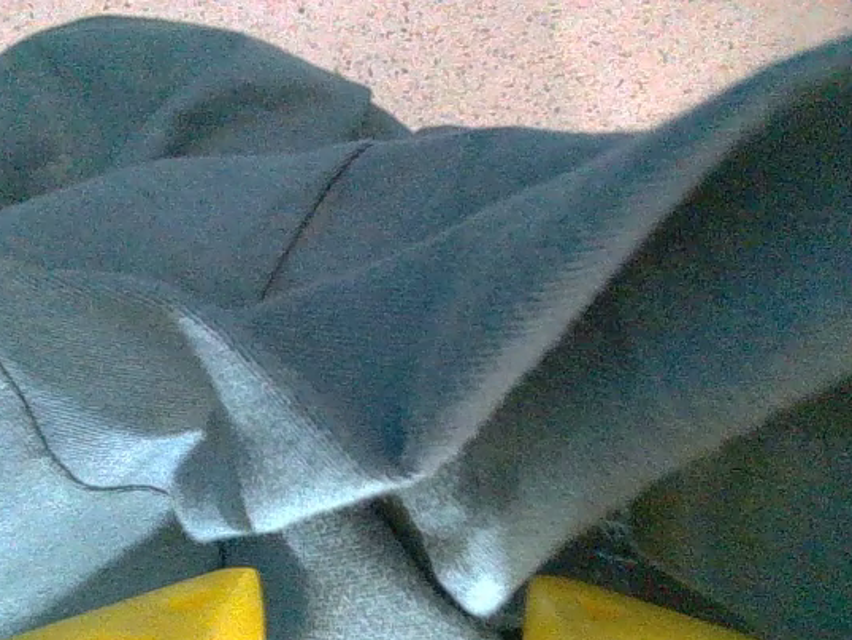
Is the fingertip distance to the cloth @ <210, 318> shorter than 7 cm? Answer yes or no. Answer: Yes
